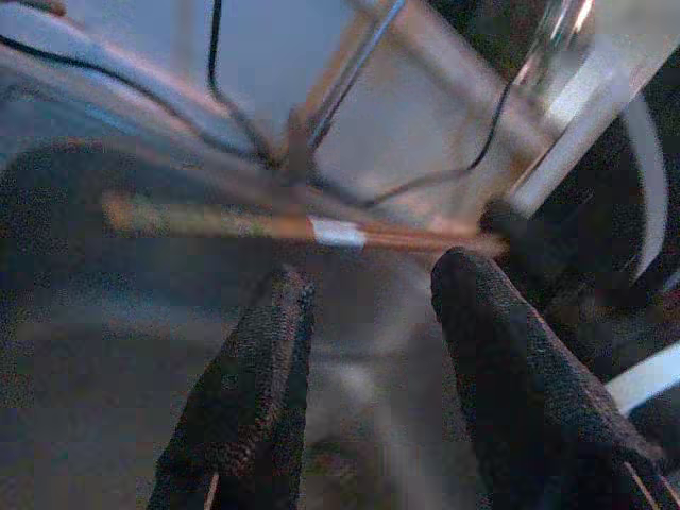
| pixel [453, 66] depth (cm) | 50 |
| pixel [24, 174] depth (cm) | 25 |
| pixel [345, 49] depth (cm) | 43 |
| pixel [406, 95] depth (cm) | 50 |
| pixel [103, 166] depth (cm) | 32 |
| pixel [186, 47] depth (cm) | 38 |
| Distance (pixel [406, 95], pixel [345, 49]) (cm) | 10 |
